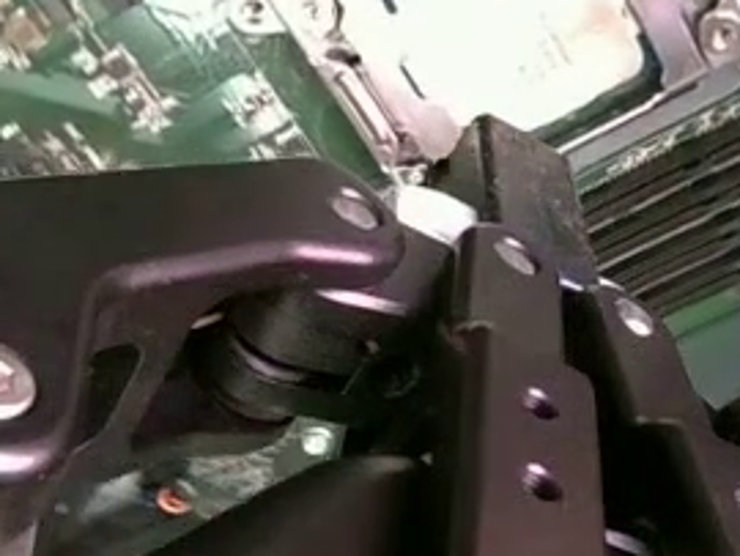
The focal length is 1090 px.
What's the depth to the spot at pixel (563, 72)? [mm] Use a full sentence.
The camera sees the spot at pixel (563, 72) at a depth of 223 mm.

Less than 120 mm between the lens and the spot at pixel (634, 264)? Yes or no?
No

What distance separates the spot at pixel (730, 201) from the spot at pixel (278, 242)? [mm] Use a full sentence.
From the spot at pixel (730, 201) to the spot at pixel (278, 242) it is 164 mm.

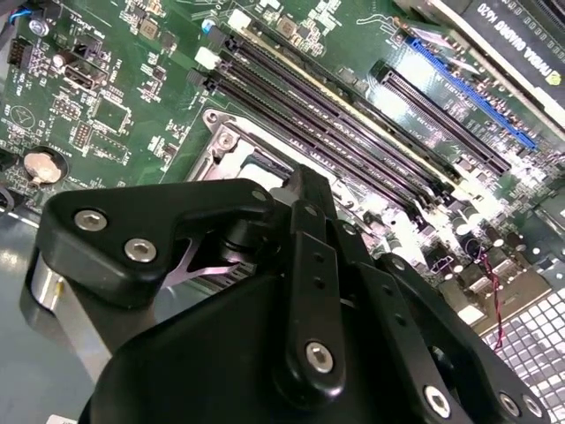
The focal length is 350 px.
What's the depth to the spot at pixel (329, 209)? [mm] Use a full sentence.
The camera sees the spot at pixel (329, 209) at a depth of 137 mm.

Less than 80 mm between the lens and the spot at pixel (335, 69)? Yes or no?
No

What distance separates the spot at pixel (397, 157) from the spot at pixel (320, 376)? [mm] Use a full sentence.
From the spot at pixel (397, 157) to the spot at pixel (320, 376) it is 156 mm.

